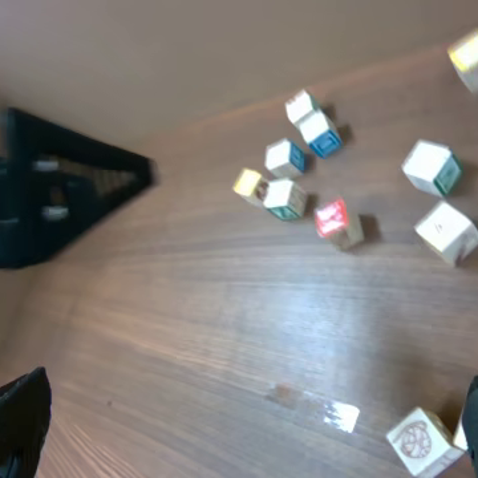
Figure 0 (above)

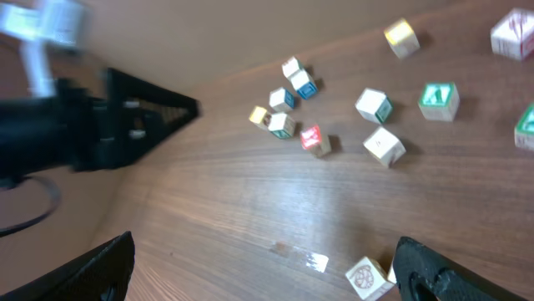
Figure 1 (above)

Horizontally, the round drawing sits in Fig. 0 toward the right.
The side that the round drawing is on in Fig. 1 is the right.
